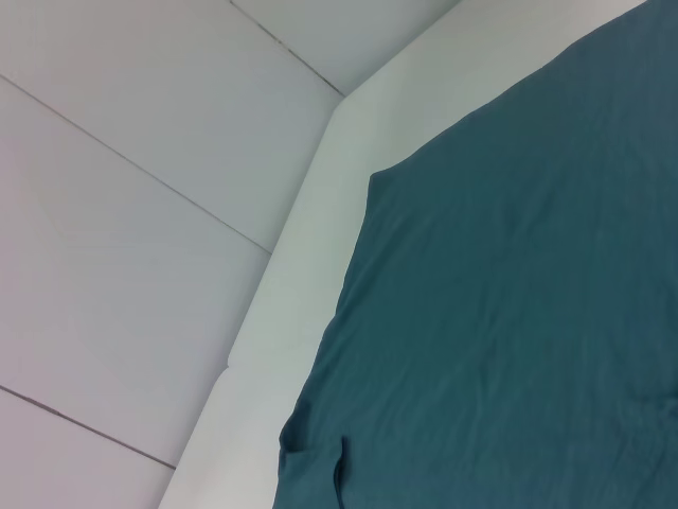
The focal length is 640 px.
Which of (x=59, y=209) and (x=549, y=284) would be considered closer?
(x=549, y=284)

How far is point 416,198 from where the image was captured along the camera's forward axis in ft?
2.49

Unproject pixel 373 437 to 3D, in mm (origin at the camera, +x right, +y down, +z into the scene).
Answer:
(25, 159, 568)

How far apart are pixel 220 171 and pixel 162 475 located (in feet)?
1.61

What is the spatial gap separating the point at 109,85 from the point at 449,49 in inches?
20.60

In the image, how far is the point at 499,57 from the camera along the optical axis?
31.11 inches

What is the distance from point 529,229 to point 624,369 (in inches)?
7.12

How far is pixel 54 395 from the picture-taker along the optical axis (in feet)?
2.88

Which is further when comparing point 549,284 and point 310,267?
point 310,267

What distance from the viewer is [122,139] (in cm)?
100.3

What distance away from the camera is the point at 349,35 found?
3.741 feet

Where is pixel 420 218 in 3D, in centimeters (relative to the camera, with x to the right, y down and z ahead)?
(8.5, -4.3, 72.5)

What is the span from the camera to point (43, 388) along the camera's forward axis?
87.2 cm

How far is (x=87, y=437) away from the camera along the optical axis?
0.89m

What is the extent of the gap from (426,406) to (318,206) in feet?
1.84

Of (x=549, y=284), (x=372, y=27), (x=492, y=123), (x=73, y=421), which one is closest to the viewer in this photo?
(x=549, y=284)

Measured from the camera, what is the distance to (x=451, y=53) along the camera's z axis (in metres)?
0.93

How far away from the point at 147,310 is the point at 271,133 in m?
0.40

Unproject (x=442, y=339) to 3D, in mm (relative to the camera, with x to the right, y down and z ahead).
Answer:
(86, 73, 564)

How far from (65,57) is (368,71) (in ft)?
1.70

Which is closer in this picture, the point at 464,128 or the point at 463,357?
the point at 463,357

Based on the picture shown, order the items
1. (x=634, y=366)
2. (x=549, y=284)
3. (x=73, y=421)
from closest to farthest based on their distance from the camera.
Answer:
(x=634, y=366) → (x=549, y=284) → (x=73, y=421)

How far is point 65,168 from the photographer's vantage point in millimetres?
942
